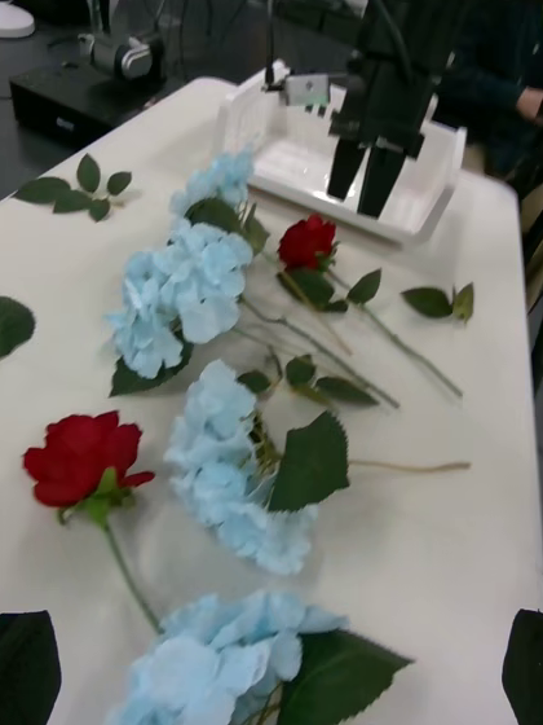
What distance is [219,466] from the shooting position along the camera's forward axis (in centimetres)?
37.5

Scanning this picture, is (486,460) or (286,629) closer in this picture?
(286,629)

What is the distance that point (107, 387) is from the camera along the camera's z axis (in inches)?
19.73

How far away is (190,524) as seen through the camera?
0.42m

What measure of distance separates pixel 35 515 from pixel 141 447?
0.10 metres

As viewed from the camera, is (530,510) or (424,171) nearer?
(530,510)

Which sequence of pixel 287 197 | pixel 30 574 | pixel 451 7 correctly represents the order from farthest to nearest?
pixel 287 197 → pixel 451 7 → pixel 30 574

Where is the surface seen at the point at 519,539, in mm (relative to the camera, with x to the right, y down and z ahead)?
(240, 171, 478)

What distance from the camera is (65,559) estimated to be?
0.38 m

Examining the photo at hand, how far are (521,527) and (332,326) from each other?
30.6 cm

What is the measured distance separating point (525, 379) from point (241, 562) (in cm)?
44.8

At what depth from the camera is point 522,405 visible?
60.9cm

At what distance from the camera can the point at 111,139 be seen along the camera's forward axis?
0.84 metres

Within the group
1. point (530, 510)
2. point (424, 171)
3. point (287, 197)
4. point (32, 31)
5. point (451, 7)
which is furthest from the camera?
point (32, 31)

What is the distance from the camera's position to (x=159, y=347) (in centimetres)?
48.5

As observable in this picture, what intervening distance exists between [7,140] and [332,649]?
2.51 metres

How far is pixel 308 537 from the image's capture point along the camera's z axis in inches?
17.06

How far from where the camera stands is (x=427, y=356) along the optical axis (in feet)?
2.08

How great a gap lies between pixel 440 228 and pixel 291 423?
53.9 cm

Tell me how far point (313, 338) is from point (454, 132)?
20.77 inches

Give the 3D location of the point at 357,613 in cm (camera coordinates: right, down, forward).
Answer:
(6.9, 20.1, 39.9)

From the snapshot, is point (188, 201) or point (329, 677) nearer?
point (329, 677)

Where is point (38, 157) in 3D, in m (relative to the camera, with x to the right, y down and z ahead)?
(-0.988, -0.869, 2.179)
